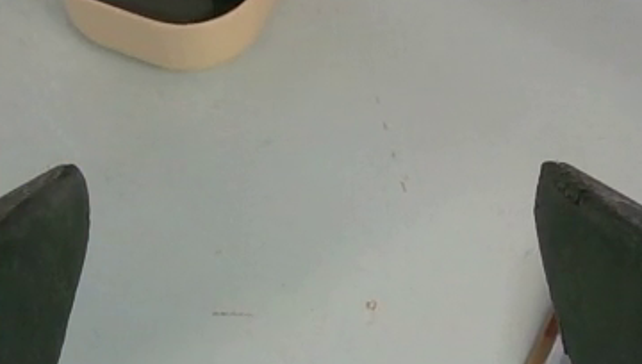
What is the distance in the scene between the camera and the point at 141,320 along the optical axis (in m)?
0.316

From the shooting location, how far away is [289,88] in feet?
1.203

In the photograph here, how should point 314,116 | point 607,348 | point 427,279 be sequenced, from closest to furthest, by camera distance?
1. point 607,348
2. point 427,279
3. point 314,116

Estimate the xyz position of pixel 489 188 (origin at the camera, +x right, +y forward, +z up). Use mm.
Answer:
(77, 353, -2)

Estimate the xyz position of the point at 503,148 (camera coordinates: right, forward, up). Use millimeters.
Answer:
(86, 362, 16)

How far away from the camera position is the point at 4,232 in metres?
0.111

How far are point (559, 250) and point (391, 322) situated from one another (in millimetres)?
192

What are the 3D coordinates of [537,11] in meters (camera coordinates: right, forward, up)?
(0.115, 0.399, 0.090)

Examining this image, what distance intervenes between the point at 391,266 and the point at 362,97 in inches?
3.32

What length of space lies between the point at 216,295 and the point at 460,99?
0.149 meters

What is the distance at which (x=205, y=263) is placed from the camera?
1.075ft

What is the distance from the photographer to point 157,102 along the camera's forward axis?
14.07 inches

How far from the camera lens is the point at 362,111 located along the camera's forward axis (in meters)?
0.365

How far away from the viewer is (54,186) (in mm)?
131

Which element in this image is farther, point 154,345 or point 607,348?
point 154,345

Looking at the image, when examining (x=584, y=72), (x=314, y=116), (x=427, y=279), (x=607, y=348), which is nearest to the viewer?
(x=607, y=348)

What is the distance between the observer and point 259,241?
1.094 ft

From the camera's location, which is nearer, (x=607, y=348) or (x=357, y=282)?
(x=607, y=348)

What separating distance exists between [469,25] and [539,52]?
0.038m

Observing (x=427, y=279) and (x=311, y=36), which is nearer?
(x=427, y=279)

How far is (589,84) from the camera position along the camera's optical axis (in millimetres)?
382

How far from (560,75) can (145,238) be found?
21.7 centimetres

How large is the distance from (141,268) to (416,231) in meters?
0.118
